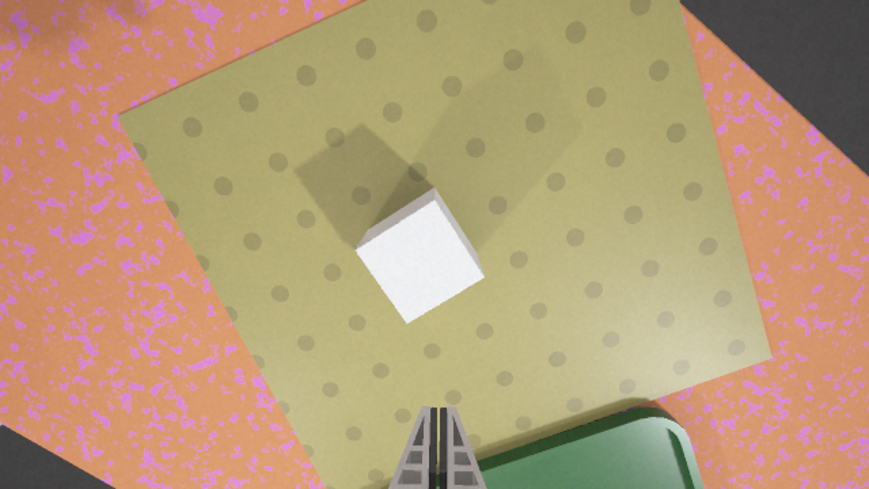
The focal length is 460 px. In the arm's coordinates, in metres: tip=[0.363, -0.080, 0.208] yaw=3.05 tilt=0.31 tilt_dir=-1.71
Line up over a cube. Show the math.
Cube: pixel (420, 256)
Spot straight below the gripper: (437, 278)
Offset right in the image: about -0.009 m
Offset up in the image: about 0.013 m
Image right, in the arm's axes = (cos(yaw), sin(yaw)) = (cos(3.05), sin(3.05)) = (-0.996, 0.091)
Image up, in the arm's axes = (-sin(yaw), cos(yaw)) = (-0.091, -0.996)
Move = offset right * image right + offset up * image up = -0.009 * (-0.996, 0.091) + 0.013 * (-0.091, -0.996) = (0.008, -0.014) m
New position = tip + move = (0.363, -0.080) + (0.008, -0.014) = (0.371, -0.094) m
Distance to move = sqrt(0.008^2 + (-0.014)^2) = 0.016 m
Lined up to begin with (within 0.02 m)? 0.016 < 0.02, so yes
